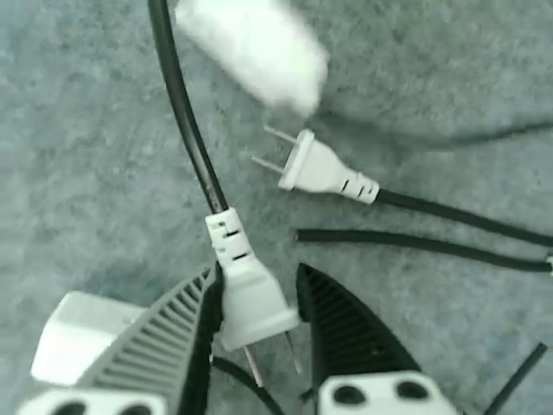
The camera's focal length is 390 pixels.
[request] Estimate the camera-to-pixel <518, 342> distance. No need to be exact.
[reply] Approx. 197 millimeters
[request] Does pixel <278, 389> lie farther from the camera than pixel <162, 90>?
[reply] Yes
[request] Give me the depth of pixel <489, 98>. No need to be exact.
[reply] Approx. 178 millimeters
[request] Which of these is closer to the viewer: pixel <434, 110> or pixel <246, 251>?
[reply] Pixel <246, 251>
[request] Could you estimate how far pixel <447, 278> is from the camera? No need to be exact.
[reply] Approx. 184 millimeters
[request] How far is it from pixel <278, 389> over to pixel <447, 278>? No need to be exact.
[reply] Approx. 93 millimeters
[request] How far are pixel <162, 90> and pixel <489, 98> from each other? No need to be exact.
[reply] Approx. 143 millimeters
